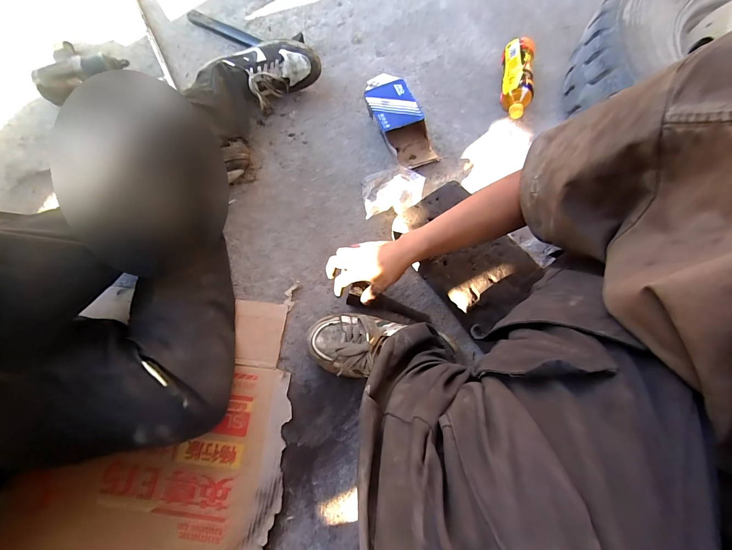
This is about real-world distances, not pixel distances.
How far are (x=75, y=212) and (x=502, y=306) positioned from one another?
673 mm

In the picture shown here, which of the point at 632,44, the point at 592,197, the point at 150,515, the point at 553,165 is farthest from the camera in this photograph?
the point at 632,44

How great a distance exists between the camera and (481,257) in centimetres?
52.9

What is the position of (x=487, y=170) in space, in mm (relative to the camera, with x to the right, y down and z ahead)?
(269, -231, 694)

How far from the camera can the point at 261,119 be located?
73.7 centimetres

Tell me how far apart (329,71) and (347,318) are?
0.623 meters

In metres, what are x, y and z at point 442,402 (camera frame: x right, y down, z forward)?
(0.050, 0.084, 0.207)

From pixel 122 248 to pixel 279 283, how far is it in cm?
25.6

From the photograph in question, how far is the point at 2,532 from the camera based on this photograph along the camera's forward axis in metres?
0.490

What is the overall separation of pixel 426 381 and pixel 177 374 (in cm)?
38.4

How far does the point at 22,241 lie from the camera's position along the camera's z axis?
16.19 inches

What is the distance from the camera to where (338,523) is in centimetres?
49.8

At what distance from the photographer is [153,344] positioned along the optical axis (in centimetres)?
47.2

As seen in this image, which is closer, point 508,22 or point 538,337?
point 538,337

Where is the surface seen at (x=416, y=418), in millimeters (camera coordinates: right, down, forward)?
(31, 89, 195)

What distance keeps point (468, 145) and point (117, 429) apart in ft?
2.657

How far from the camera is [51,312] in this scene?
1.443 ft

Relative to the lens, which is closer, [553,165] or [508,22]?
[553,165]

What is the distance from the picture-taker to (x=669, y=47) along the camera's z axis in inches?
21.85

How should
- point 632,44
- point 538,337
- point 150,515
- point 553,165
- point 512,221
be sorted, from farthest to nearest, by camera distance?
point 632,44 → point 150,515 → point 512,221 → point 553,165 → point 538,337

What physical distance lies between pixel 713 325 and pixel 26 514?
0.872m

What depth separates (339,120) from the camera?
745 mm
